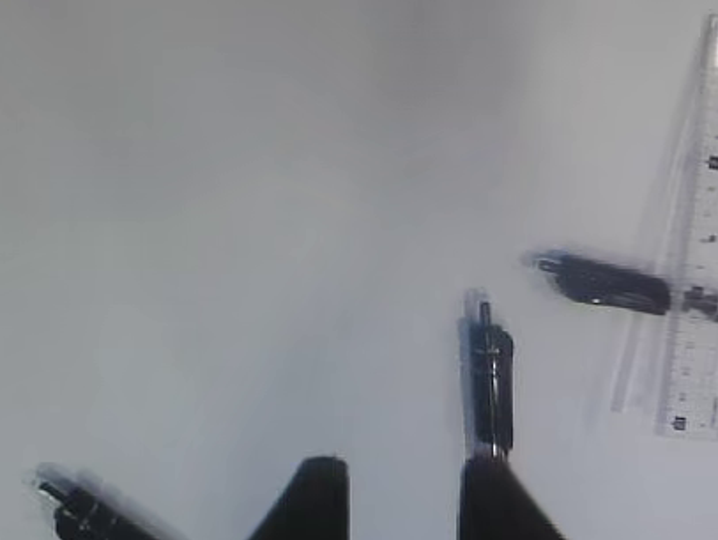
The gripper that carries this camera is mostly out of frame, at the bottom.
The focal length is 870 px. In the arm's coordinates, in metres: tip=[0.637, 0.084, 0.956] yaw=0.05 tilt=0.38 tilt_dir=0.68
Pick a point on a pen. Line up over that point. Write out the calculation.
Pen: at (588, 280)
Spot straight below the gripper: (237, 311)
Offset right in the picture ≈ 0.127 m
Offset up in the picture ≈ 0.006 m
Picture right, in the arm's axes = (cos(yaw), sin(yaw)) = (cos(0.05), sin(0.05)) = (0.999, 0.050)
Picture up, in the arm's axes = (-sin(yaw), cos(yaw)) = (-0.050, 0.999)
Move = offset right × picture right + offset up × picture up = 0.127 × (0.999, 0.050) + 0.006 × (-0.050, 0.999) = (0.127, 0.012) m
Goal = tip + move = (0.637, 0.084) + (0.127, 0.012) = (0.764, 0.096) m
Length of the move = √(0.127² + 0.012²) = 0.128 m
Lined up to begin with (within 0.02 m)? 0.128 ≥ 0.02, so no
